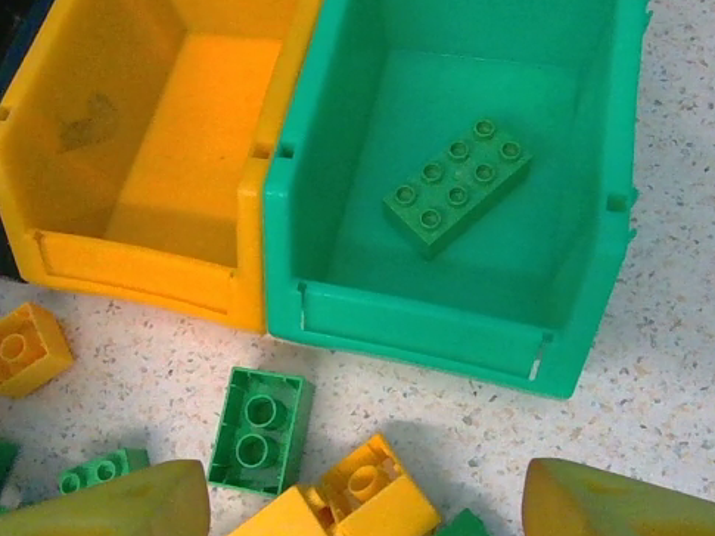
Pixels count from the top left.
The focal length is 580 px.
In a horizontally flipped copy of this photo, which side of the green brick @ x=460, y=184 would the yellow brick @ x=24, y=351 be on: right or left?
right
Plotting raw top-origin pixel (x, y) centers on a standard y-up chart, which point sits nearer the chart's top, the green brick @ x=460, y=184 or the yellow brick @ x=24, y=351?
the yellow brick
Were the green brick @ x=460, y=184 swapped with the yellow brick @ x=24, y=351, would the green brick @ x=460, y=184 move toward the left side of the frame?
yes
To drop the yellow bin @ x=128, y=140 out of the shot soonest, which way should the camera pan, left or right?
right
